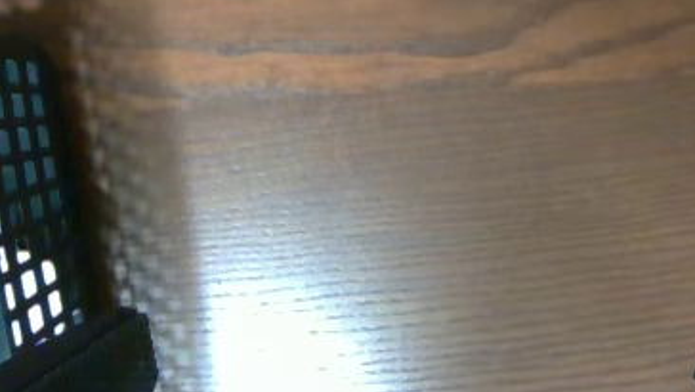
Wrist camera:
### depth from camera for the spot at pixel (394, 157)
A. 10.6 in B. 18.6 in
A

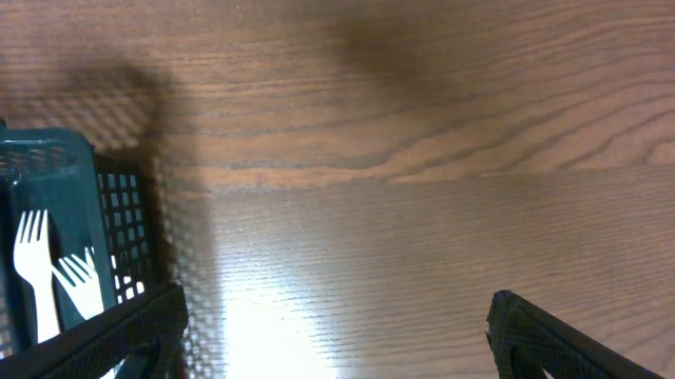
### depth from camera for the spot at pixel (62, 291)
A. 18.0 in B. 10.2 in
B

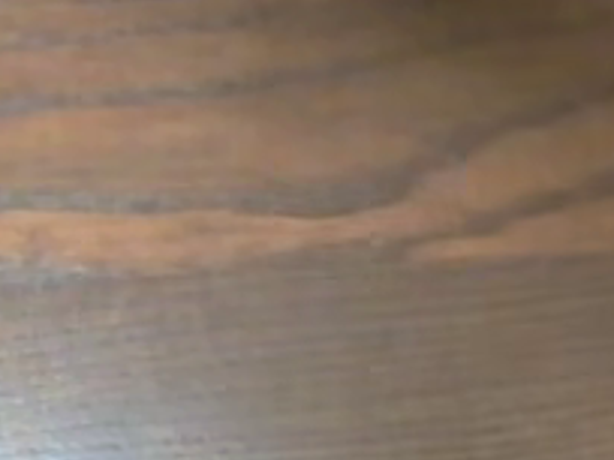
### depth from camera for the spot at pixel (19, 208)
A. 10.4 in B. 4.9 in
A

